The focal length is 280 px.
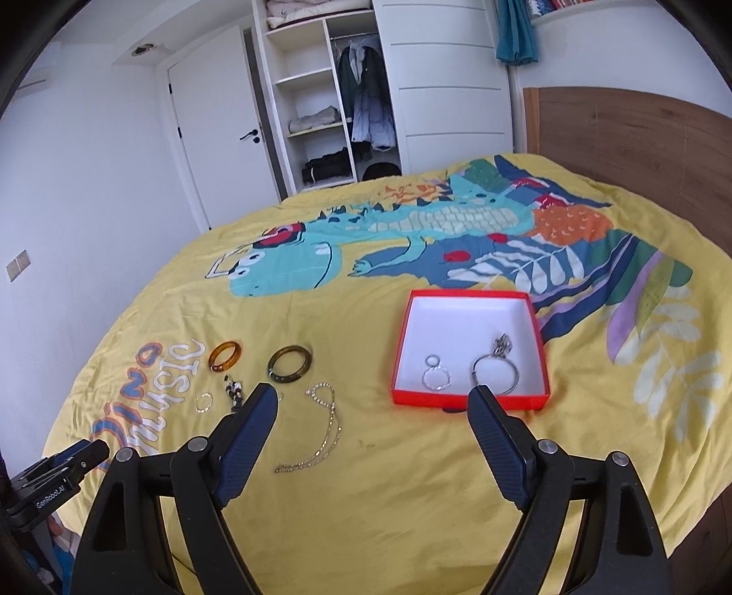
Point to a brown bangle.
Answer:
[291,364]

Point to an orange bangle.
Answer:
[225, 356]

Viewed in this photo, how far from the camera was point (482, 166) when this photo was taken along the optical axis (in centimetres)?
99.8

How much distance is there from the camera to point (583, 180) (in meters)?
0.697

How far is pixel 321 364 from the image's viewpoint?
1.422 feet

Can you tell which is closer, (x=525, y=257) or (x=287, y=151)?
(x=525, y=257)

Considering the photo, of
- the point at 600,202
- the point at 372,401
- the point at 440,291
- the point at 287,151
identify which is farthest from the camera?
the point at 287,151

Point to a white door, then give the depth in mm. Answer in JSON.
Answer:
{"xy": [215, 133], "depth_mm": 1624}

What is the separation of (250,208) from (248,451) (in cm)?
235.8

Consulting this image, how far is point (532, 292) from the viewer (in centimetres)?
46.3

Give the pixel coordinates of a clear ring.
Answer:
(204, 403)

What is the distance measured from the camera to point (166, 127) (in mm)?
1536

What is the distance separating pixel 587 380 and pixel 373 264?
491 mm

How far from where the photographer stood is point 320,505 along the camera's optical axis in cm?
26.1

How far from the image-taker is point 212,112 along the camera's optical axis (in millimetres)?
1511

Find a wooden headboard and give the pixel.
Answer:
(632, 133)

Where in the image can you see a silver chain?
(332, 430)

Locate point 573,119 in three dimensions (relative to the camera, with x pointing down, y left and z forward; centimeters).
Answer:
(-82.7, -86.3, 75.7)

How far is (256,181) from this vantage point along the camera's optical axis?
1.870 m

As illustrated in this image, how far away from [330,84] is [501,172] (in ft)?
4.828

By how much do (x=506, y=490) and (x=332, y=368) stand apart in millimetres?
375

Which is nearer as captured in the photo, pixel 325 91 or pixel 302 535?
pixel 302 535

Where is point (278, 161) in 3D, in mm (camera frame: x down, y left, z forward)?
(-1151, 720, 1856)
